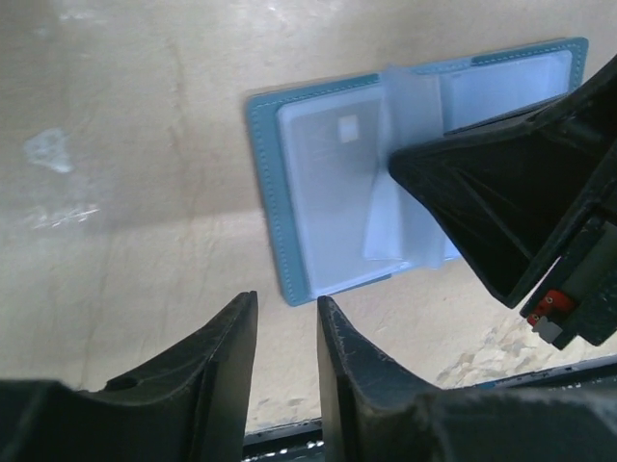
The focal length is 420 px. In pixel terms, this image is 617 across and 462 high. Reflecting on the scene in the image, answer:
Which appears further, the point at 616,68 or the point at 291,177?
the point at 291,177

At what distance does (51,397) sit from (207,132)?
14.9 cm

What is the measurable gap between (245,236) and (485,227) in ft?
0.341

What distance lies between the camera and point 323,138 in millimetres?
178

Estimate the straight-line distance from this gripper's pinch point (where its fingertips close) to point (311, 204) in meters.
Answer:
0.058

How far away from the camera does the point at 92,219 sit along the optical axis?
173 mm

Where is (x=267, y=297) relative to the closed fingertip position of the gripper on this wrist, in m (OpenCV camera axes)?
(-0.013, 0.009, 0.065)

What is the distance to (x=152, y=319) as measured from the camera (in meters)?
0.201

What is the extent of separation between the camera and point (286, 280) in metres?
0.208

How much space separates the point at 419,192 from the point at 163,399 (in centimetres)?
14.2

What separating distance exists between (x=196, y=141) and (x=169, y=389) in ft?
0.401

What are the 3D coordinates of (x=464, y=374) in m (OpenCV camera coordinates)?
(0.107, 0.099, 0.282)

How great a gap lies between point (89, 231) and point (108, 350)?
0.215 ft

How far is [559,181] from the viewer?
0.401ft

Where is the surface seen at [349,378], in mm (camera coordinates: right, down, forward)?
(7, 27, 75)

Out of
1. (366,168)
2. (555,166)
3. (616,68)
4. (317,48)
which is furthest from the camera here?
(366,168)

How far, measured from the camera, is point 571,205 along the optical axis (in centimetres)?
11.2

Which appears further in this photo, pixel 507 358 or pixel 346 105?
pixel 507 358

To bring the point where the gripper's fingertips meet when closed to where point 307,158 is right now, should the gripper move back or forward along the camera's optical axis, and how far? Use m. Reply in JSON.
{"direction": "forward", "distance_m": 0.035}

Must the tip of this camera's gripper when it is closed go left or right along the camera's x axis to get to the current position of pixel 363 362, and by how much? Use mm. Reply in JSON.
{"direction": "right", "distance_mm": 20}

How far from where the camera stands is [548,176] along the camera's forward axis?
0.125 metres

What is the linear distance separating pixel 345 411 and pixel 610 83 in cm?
9.7

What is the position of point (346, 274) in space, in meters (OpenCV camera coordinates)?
(0.019, 0.022, 0.210)

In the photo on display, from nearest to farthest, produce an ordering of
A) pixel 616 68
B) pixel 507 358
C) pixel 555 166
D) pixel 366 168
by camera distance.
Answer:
pixel 616 68, pixel 555 166, pixel 366 168, pixel 507 358

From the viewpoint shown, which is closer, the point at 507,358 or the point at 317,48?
the point at 317,48

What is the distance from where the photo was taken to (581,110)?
10.6 cm

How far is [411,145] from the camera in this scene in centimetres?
18.7
